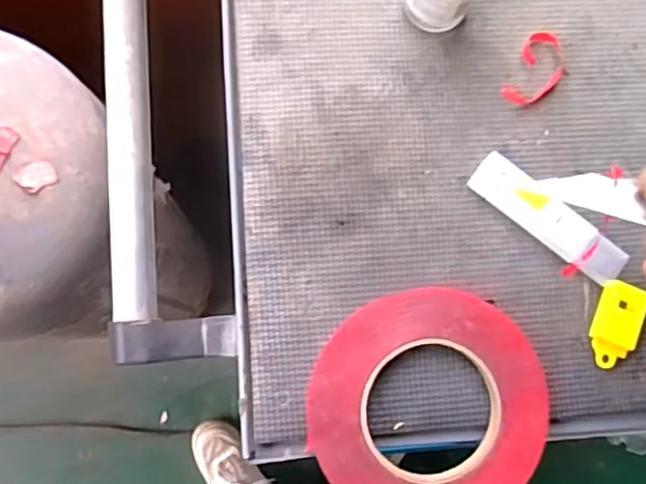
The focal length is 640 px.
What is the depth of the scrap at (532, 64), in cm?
40.0
